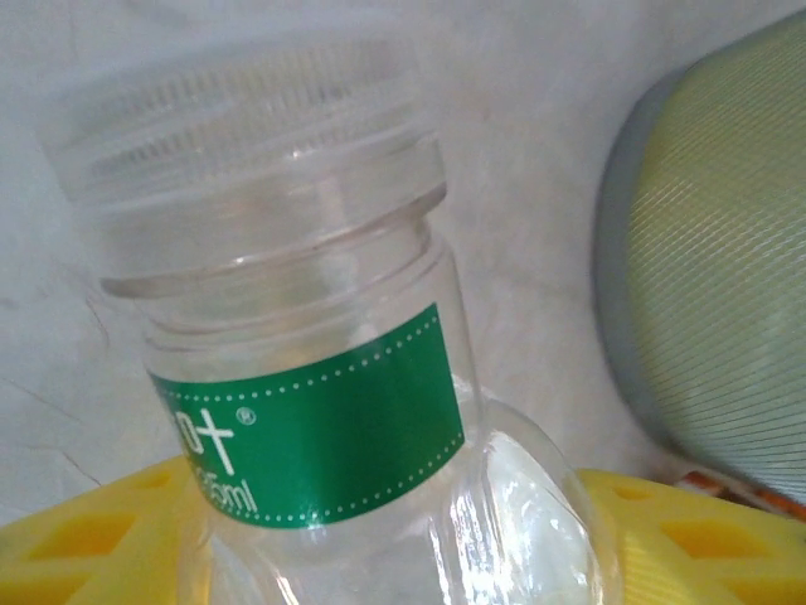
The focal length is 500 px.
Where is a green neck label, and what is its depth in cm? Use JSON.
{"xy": [315, 444], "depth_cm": 6.4}
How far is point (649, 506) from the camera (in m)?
0.07
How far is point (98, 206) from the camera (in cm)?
12.7
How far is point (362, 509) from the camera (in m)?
0.07
